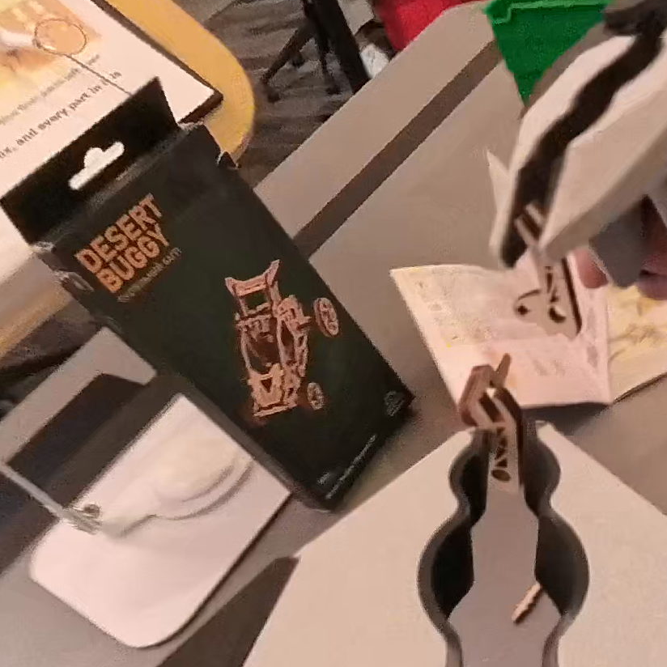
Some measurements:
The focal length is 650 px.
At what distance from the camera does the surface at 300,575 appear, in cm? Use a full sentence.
The distance from the camera to the surface at 300,575 is 9.0 centimetres.
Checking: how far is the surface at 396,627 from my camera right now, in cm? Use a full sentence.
The surface at 396,627 sits 7.7 centimetres from the camera.
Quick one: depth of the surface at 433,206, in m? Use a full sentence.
From where the picture was taken, the surface at 433,206 is about 0.611 metres away.
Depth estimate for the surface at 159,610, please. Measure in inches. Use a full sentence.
The estimated depth of the surface at 159,610 from the camera is 15.2 inches.
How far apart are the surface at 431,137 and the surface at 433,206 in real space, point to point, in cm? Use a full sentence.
The surface at 431,137 and the surface at 433,206 are 13.8 centimetres apart.
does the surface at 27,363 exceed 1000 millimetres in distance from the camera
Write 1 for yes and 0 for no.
1
